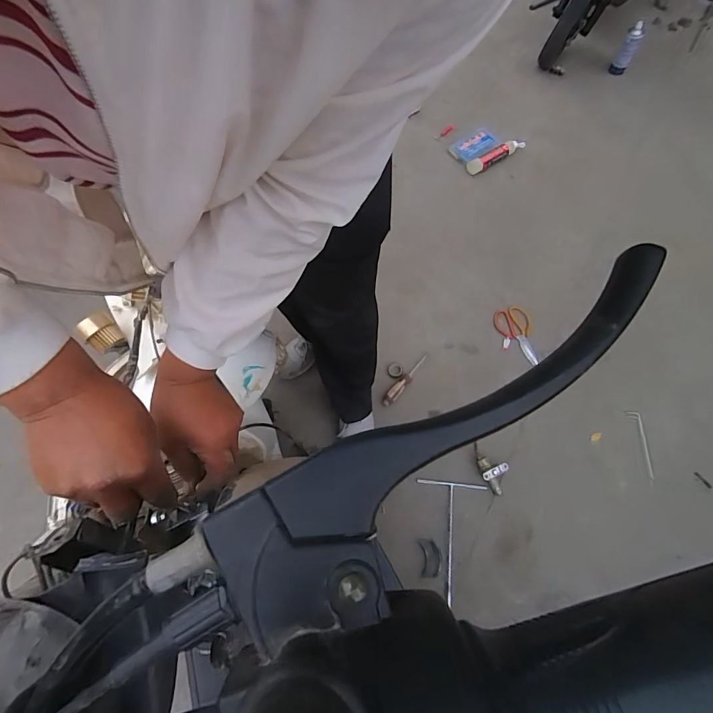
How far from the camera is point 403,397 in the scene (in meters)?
1.165

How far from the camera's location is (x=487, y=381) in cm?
118.7

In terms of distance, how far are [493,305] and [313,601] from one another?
130.1 centimetres

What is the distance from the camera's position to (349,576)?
0.092 metres

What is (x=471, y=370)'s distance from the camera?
1213 mm

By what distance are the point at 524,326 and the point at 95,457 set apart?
1.189 meters

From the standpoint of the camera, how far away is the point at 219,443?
36.4cm

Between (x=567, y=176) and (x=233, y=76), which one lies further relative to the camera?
(x=567, y=176)

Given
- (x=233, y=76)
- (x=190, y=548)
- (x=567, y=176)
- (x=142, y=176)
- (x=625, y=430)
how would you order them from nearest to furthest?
(x=190, y=548) < (x=233, y=76) < (x=142, y=176) < (x=625, y=430) < (x=567, y=176)

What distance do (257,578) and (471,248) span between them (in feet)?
4.720

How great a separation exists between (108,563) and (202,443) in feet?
0.490

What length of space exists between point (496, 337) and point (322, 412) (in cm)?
60.2

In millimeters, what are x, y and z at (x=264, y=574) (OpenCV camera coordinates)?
(-21, 51, 94)

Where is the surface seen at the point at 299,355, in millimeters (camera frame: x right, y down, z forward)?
(-169, -5, 1180)

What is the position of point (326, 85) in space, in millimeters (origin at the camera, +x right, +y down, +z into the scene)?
(-13, -119, 167)

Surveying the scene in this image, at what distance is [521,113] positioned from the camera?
1.595 metres

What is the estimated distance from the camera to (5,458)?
1.214m

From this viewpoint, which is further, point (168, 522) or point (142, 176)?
point (168, 522)

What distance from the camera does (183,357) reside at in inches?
14.08

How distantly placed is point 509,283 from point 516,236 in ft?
0.615

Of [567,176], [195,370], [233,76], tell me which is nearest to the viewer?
[233,76]

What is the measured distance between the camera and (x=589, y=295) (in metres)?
1.112

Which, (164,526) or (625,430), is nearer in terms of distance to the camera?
(164,526)
